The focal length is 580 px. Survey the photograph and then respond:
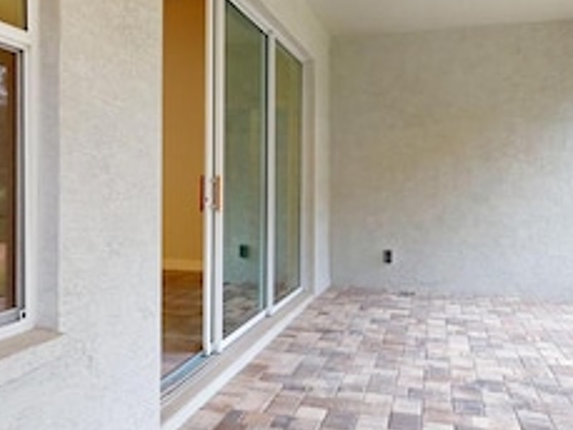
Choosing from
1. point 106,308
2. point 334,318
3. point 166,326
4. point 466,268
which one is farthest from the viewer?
point 466,268

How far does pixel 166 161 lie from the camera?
258 inches

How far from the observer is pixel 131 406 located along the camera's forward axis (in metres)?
2.24

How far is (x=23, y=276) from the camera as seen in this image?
1.76 m

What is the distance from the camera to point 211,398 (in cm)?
309

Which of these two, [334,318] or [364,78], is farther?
[364,78]

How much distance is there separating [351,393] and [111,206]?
1.84 metres

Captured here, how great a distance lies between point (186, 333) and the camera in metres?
4.00

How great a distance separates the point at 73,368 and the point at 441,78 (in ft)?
17.0

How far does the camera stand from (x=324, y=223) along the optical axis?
6189 millimetres

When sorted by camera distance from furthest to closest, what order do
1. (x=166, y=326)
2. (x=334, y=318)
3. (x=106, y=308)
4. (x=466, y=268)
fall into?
(x=466, y=268) → (x=334, y=318) → (x=166, y=326) → (x=106, y=308)

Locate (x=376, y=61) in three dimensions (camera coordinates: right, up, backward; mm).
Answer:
(956, 1687, -6216)

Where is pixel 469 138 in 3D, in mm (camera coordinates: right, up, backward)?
(1875, 810, -6032)

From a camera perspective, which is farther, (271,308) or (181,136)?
(181,136)

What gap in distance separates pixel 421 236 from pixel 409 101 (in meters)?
1.45

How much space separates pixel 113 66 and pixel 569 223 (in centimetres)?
514

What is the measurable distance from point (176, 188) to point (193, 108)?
0.93 meters

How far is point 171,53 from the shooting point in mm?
6291

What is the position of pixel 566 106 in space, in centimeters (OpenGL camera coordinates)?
(275, 110, -578)

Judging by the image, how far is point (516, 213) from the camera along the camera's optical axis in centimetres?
597

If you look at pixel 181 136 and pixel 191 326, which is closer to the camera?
pixel 191 326

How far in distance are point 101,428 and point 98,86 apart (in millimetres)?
1201

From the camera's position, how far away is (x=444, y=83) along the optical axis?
6.06 m
